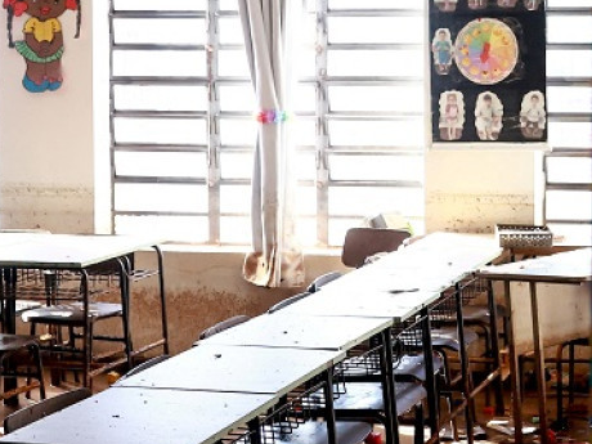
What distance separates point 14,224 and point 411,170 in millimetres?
2462

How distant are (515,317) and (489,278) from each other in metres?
0.70

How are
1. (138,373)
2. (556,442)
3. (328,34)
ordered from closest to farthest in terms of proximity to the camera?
(138,373) → (556,442) → (328,34)

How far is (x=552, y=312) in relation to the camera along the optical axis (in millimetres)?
8310

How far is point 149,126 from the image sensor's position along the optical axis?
1011cm

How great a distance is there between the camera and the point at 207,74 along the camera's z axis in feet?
32.7

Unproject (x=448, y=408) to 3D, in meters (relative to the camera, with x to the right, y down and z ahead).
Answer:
(0.77, 0.95, 8.28)

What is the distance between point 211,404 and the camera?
462cm

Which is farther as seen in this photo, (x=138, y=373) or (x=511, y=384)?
(x=511, y=384)

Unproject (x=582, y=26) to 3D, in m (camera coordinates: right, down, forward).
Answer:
(1.63, -1.11, 9.43)

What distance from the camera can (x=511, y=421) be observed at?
8313 mm

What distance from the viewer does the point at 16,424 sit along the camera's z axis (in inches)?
178

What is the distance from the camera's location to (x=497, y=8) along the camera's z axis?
9.23 m

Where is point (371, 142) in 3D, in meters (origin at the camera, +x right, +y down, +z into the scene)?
(0.45, -0.47, 9.76)

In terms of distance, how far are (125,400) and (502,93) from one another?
16.2 feet

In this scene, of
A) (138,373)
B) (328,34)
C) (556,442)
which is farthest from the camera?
(328,34)

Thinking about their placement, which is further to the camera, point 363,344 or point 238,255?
point 238,255

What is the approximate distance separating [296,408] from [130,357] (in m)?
3.00

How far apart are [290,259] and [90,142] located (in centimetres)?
145

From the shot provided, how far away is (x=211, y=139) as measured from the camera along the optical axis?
10.0 metres

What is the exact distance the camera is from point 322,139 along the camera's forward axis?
9.80m

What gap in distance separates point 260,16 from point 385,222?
1.39 metres
